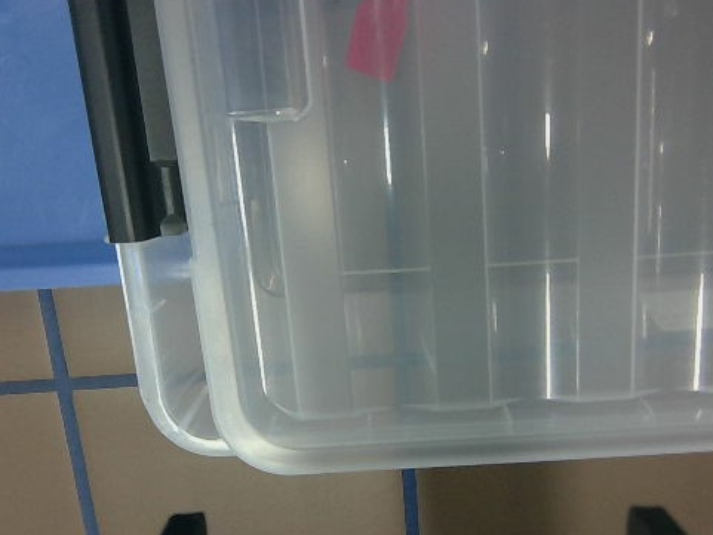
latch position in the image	[119, 85]
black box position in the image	black box not visible
